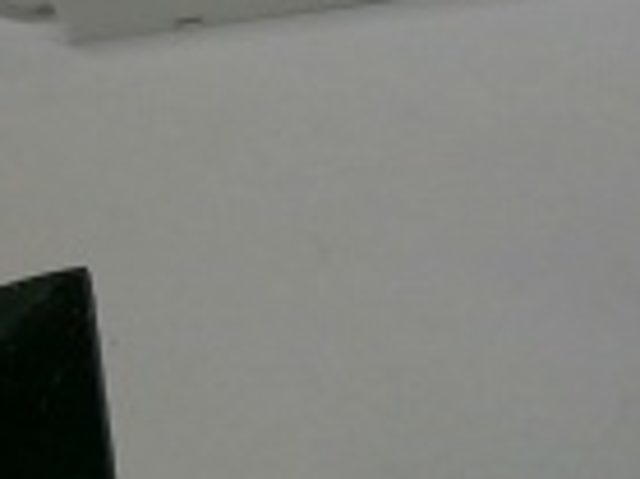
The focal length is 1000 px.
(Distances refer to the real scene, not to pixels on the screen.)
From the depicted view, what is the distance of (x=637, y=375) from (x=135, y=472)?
3.70 inches

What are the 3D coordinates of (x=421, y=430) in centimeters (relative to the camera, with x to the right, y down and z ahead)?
(1.9, 3.5, 18.1)

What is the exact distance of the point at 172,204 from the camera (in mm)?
249

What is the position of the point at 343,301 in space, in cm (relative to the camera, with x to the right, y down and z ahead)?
(0.6, 1.3, 21.0)

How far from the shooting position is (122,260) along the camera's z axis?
9.39 inches

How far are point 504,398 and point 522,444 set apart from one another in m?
0.011

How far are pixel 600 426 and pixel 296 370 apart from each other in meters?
0.061

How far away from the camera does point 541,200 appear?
217 mm

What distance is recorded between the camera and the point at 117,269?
236mm

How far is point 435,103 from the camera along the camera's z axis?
25.3cm

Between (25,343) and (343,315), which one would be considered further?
(343,315)

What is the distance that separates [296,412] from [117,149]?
10.9 cm

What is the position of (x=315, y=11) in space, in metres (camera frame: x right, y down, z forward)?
(0.000, -0.068, 0.301)

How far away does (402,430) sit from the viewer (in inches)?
7.18

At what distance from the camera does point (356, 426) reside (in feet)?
0.612

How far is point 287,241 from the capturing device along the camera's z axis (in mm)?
228

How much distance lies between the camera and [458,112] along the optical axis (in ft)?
0.813

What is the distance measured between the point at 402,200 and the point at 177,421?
2.76 inches

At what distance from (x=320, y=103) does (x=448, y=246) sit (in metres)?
0.069
